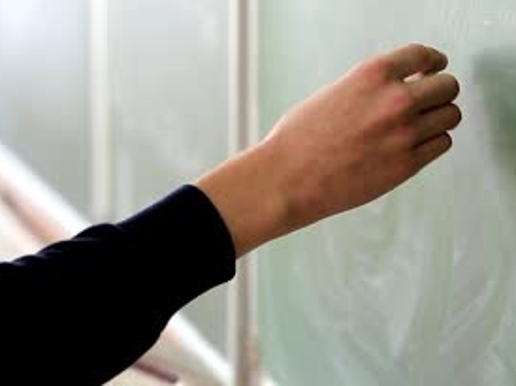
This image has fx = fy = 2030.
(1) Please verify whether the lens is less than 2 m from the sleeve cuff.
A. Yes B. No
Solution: A
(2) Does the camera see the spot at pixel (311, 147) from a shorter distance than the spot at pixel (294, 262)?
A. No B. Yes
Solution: B
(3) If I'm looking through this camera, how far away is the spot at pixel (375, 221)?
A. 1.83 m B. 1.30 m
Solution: A
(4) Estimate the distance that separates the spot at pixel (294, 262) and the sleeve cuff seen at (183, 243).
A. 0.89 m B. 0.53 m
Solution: B
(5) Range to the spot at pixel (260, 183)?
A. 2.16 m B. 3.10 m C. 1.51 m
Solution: C
